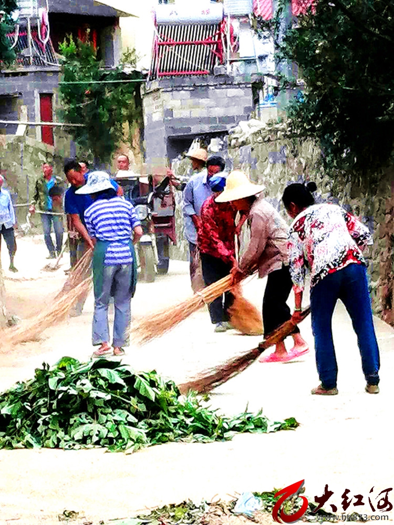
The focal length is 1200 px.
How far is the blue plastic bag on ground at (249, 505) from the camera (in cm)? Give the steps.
Opposite edges: (233, 507), (262, 507)
Actual span ≈ 12.8 cm
Span in the image = 262 − 233 = 29 px
Distance = focal length × actual span / span in the image = 1200 × 12.8 / 29 = 529.7 cm
